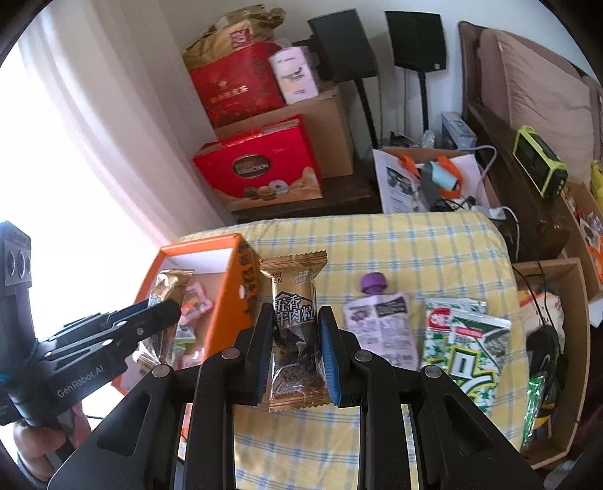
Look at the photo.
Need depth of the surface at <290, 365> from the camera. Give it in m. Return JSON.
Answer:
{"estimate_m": 0.101}
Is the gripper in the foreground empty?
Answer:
No
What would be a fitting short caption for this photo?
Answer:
Robot gripper with a snack packet above a cluttered table
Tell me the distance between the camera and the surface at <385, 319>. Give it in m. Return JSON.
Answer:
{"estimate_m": 0.219}
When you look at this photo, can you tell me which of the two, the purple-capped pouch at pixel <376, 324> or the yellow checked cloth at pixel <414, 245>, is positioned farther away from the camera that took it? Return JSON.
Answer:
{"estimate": "yellow checked cloth"}
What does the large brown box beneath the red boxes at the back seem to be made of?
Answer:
Cardboard
